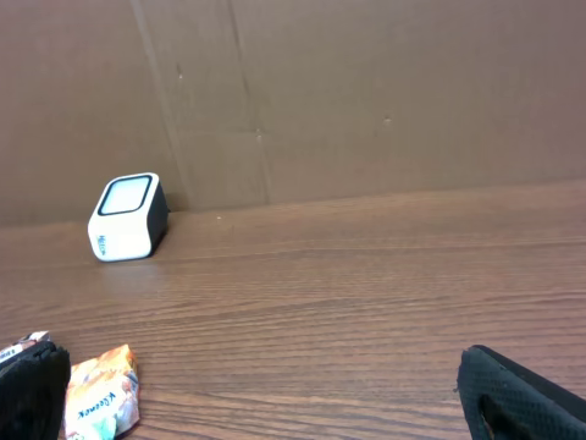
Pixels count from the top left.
In the actual world, the surface at <342, 416> is how far from the cardboard wall at pixel <374, 84>, in centimetres?
Answer: ~42.8 centimeters
In the actual world, the scanner at pixel <126, 219> is how far from the surface at <277, 340>, in centimetres?
Answer: ~29.5 centimeters
In the actual world, the surface at <508, 38> is how far from the surface at <205, 396>, in centimetres?
Answer: ~53.3 centimeters
In the actual world, the surface at <397, 236> is how far from the surface at <436, 125>, in centimetres?
Answer: ~18.0 centimeters
Looking at this photo, would you say the cardboard wall at pixel <374, 84> is nearer to the camera than the surface at <342, 416>?
Answer: nope
